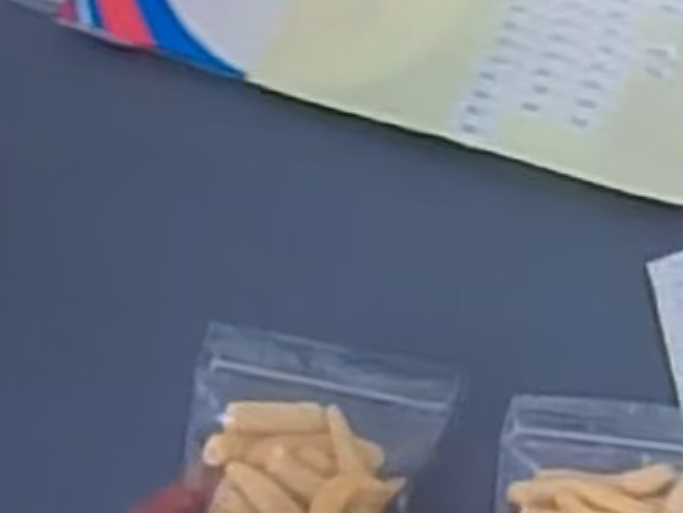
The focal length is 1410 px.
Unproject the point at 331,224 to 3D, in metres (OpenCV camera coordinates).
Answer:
(-0.005, -0.015, 0.649)

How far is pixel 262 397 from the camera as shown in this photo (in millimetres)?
525

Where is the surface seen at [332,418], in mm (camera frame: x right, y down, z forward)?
(-3, 62, 533)

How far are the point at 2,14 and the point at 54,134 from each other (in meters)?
0.064

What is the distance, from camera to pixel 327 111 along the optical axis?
654mm

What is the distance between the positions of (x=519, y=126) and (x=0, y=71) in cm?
23.7

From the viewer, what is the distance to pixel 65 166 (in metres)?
0.658

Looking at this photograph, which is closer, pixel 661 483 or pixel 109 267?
pixel 661 483

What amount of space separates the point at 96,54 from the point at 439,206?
0.175m

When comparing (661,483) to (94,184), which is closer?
(661,483)

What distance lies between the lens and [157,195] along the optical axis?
2.174ft

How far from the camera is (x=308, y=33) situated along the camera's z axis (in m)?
0.669

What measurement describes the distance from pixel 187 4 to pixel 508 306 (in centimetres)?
21.0

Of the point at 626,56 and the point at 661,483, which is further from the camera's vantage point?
the point at 626,56

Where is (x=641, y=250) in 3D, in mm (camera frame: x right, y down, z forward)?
(131, -3, 607)

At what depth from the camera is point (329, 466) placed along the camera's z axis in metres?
0.523

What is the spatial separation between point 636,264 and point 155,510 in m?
0.238

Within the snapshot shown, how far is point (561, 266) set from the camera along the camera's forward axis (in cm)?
62.0

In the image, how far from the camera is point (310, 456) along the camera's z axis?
52.3 cm

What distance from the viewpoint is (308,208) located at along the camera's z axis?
65.2 cm

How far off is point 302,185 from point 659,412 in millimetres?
195
